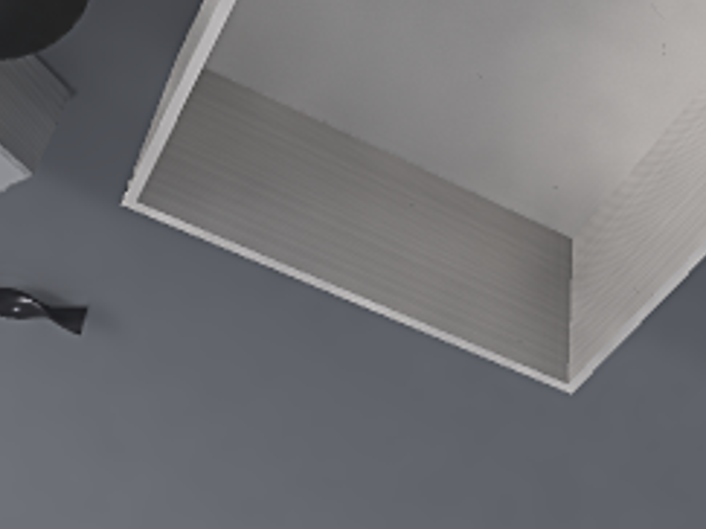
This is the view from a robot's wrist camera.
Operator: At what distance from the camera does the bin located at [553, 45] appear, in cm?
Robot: about 31.0 centimeters
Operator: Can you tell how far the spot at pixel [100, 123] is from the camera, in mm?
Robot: about 351 millimeters
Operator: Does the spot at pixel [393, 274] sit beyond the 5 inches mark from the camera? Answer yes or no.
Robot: yes
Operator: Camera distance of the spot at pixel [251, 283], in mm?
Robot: about 385 millimeters
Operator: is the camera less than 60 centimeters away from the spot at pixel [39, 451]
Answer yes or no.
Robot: yes
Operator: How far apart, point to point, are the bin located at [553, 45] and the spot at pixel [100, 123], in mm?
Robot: about 118 millimeters
